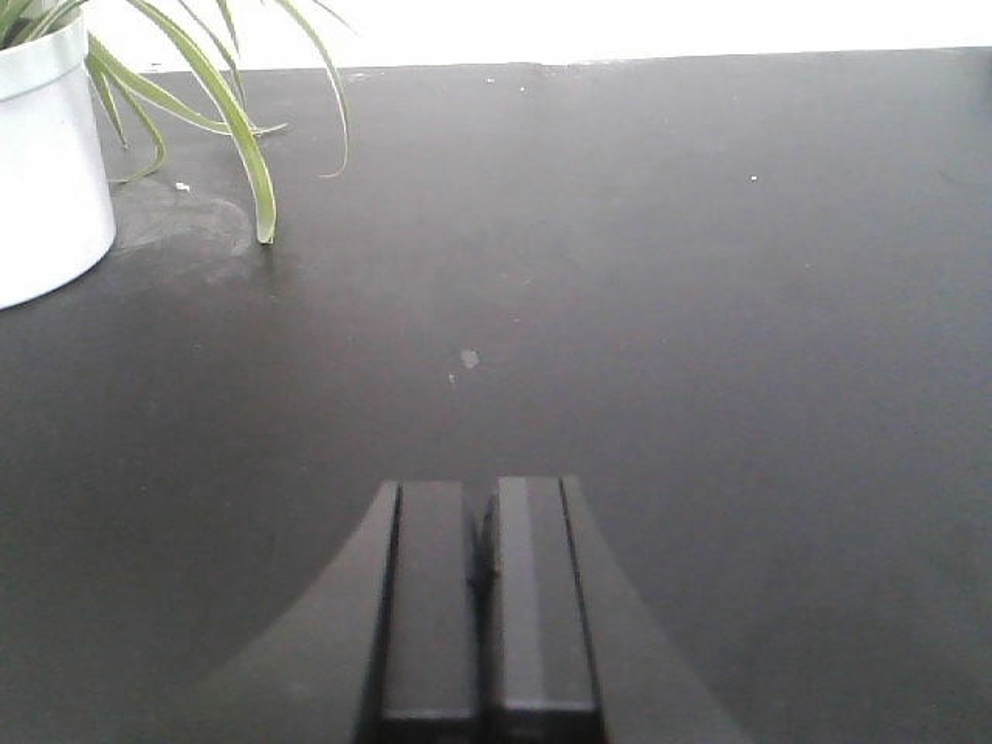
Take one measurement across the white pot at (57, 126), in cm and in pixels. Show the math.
Real size ≈ 13.4 cm
Edge pixels: (57, 31), (57, 287)
Size in the image = 287 − 31 = 256 px
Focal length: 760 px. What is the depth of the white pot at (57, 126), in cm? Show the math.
Distance from the camera = focal length × real size / size in the image = 760 × 13.4 / 256 = 39.8 cm
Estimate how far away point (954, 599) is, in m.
0.25
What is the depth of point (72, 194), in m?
0.42
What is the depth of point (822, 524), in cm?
28.1
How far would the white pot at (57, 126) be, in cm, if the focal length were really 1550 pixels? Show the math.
Distance from the camera = focal length × real size / size in the image = 1550 × 13.4 / 256 = 81.1 cm
